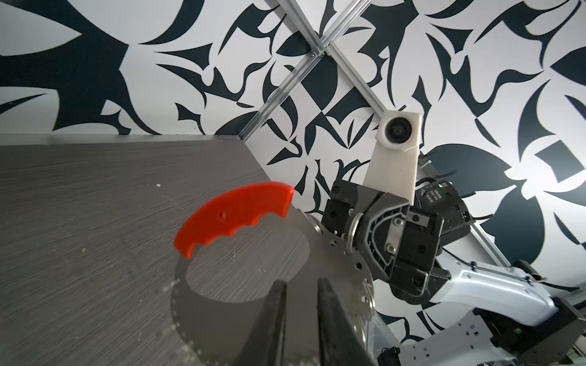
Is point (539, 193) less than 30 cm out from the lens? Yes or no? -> No.
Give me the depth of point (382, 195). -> 17.2 cm.
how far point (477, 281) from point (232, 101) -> 68.6 cm.
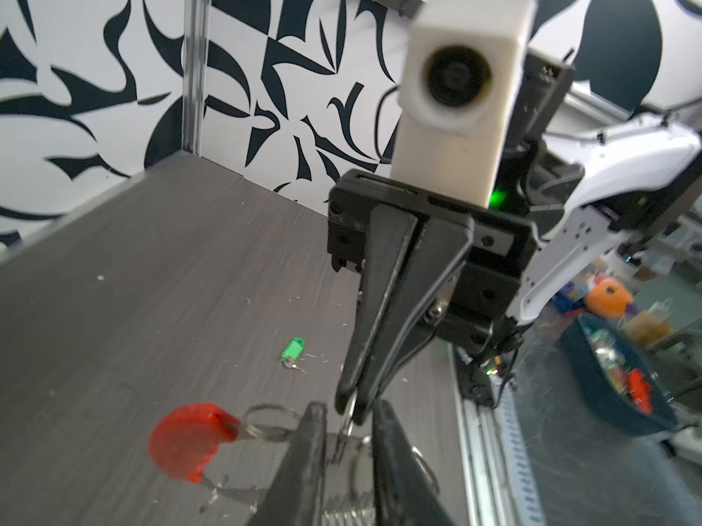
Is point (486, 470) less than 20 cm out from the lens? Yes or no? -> No.
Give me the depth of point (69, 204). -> 50.1 cm.
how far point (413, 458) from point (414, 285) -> 5.7 cm.
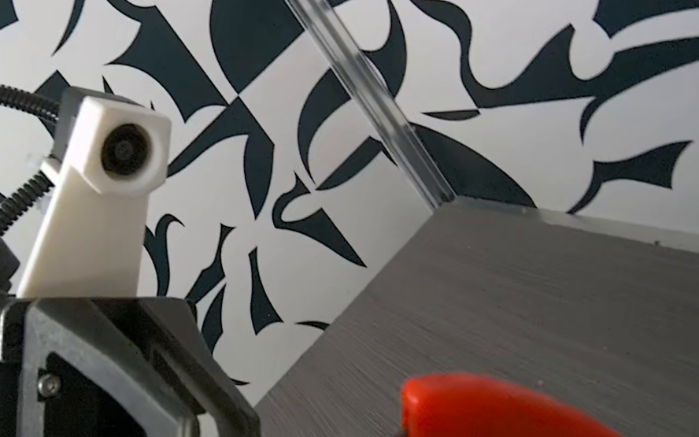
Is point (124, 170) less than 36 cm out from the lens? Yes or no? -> Yes.
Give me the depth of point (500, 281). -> 63.3 cm.
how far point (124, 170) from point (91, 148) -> 1.7 cm.
